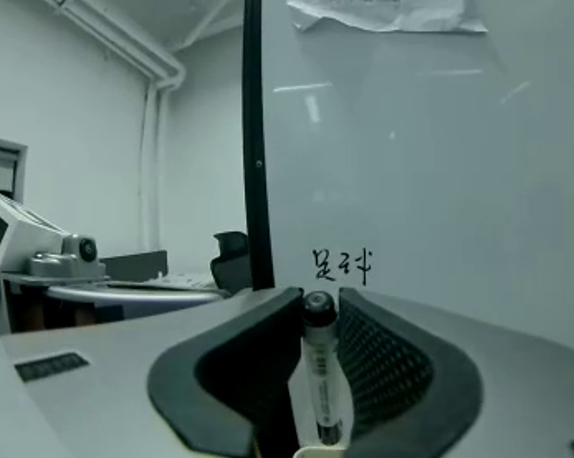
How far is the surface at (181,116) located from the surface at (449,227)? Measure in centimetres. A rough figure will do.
289 centimetres
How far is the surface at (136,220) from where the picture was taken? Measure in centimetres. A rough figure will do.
231 centimetres
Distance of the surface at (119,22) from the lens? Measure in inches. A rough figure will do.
56 inches
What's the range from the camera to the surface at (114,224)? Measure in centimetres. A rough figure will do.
208 centimetres
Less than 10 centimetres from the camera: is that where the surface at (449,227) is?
nope
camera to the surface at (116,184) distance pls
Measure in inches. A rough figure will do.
82 inches
